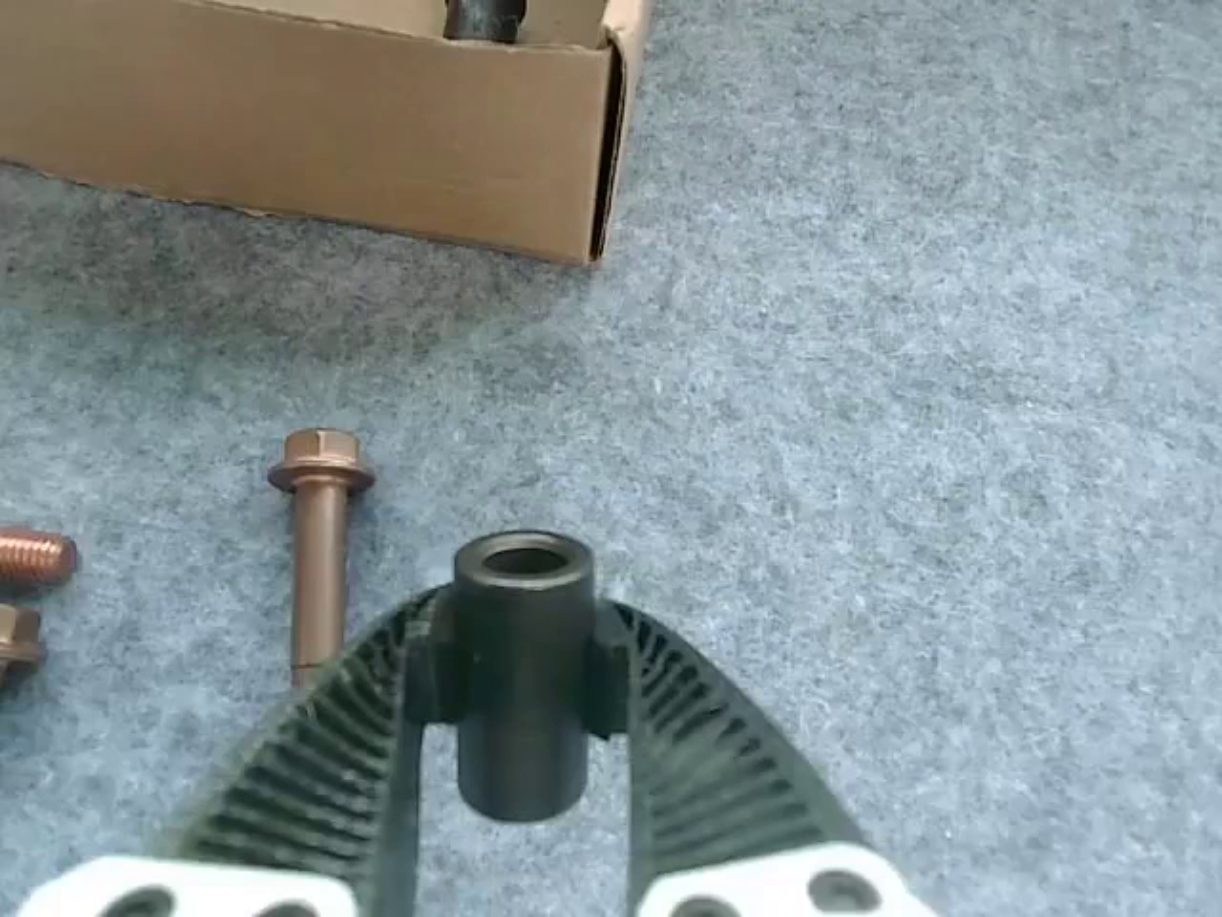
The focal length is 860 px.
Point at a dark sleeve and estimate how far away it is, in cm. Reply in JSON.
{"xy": [520, 660], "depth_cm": 11.1}
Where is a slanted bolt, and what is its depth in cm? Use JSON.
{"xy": [321, 545], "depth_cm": 16.7}
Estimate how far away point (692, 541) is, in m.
0.18
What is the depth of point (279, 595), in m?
0.17
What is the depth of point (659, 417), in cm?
19.1
